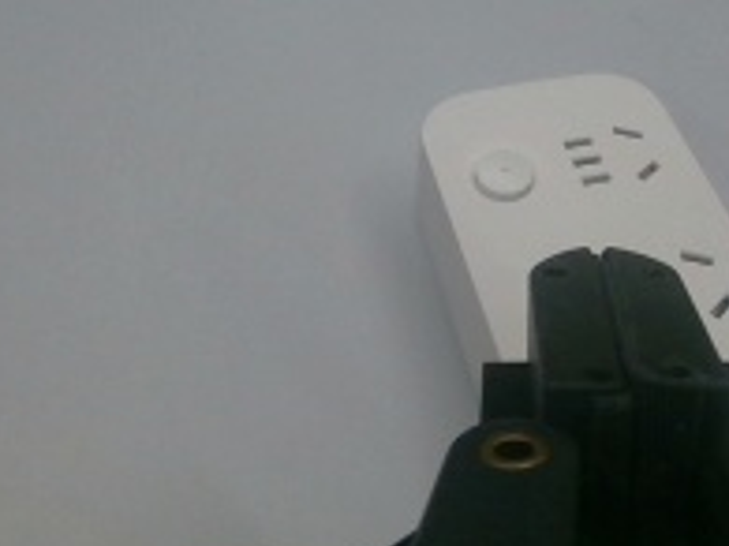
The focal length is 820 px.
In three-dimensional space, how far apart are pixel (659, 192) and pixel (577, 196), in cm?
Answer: 2.1 cm
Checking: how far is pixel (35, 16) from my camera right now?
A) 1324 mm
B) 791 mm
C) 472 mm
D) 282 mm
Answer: D
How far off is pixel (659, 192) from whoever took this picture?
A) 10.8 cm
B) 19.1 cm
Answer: B
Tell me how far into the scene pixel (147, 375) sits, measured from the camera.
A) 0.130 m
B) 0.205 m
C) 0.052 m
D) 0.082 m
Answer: B
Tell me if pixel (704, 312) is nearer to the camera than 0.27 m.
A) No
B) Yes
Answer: B
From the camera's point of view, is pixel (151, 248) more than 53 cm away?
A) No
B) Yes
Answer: A
